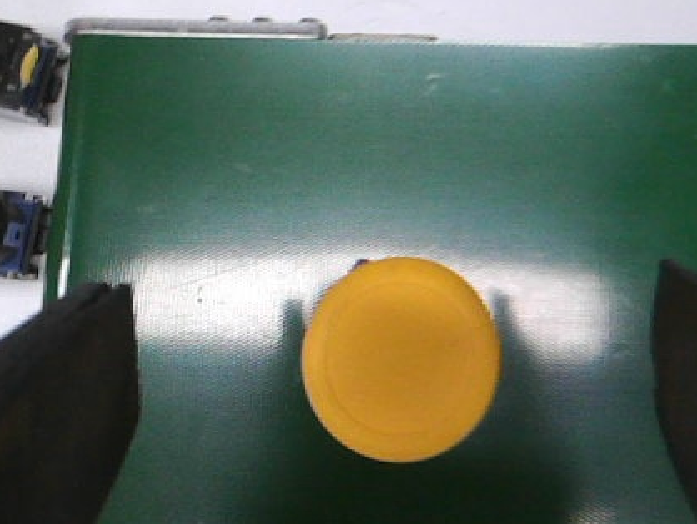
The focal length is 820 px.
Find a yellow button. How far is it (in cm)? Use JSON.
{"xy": [402, 356], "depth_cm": 14.8}
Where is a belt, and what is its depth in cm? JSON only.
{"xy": [692, 162], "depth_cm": 23.6}
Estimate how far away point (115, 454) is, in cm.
10.1
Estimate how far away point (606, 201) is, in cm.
23.5
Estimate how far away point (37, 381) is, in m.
0.083
